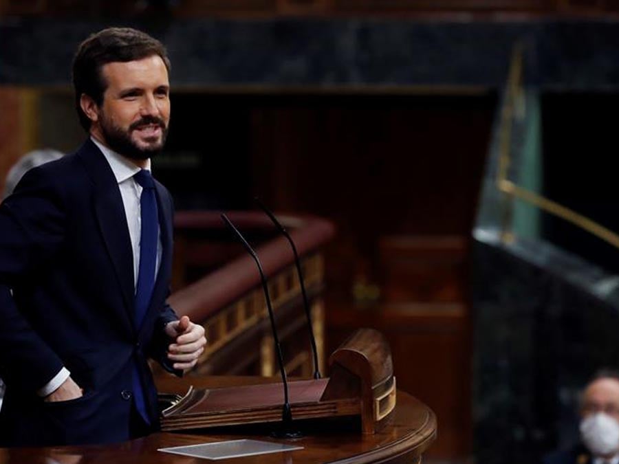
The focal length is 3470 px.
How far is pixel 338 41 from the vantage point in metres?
19.5

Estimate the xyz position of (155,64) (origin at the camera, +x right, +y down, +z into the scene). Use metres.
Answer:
(-0.28, -0.30, 6.32)

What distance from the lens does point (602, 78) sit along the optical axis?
1918 centimetres

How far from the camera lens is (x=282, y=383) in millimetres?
6731

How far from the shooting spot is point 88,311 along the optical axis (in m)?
6.28

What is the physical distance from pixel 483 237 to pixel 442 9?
4.57 meters

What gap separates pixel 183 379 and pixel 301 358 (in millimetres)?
6154

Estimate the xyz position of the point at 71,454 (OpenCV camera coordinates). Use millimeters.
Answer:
(-403, 376, 5877)

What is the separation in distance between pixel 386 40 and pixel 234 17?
90cm

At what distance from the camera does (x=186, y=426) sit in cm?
634

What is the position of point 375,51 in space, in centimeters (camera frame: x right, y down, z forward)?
(37, -101, 1945)

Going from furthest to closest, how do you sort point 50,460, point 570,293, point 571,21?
point 571,21
point 570,293
point 50,460

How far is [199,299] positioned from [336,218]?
1290 centimetres

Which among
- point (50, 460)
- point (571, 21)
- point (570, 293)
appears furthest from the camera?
point (571, 21)

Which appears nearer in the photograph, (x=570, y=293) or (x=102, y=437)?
(x=102, y=437)

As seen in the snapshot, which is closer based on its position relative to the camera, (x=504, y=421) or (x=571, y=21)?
(x=504, y=421)

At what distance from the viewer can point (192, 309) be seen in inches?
379

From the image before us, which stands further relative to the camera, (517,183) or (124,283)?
(517,183)

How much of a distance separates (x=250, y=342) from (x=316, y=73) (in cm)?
802

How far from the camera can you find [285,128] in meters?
22.5

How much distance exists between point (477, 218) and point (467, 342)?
21.9ft

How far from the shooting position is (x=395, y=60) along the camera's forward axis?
1945 centimetres

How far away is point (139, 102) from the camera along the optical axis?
6.30m
